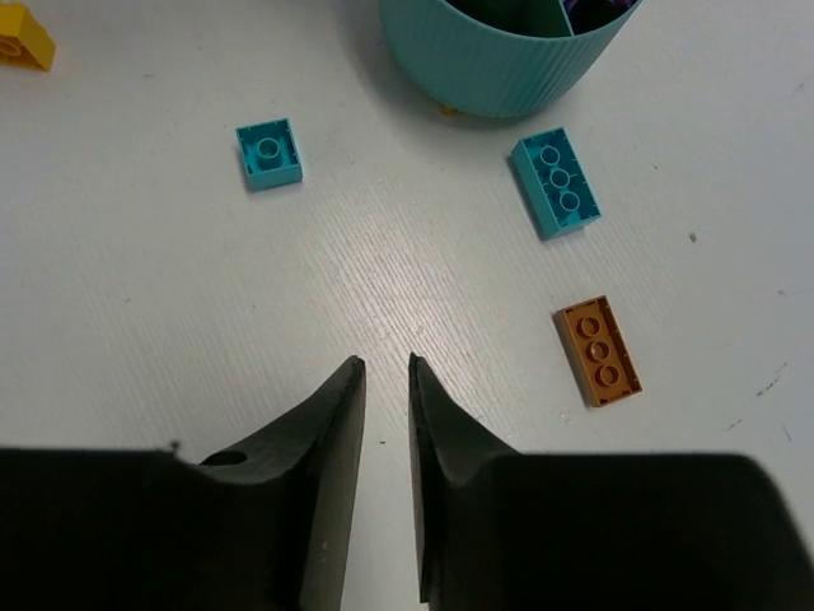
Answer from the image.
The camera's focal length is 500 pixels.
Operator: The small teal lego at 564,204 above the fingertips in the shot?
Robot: yes
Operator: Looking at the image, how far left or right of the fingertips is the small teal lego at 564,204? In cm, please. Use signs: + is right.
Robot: +10.7
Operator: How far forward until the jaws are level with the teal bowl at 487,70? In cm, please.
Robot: 19.1
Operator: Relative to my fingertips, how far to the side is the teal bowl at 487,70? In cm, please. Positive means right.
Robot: +4.9
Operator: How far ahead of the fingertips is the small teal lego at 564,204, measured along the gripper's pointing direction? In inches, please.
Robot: 7.0
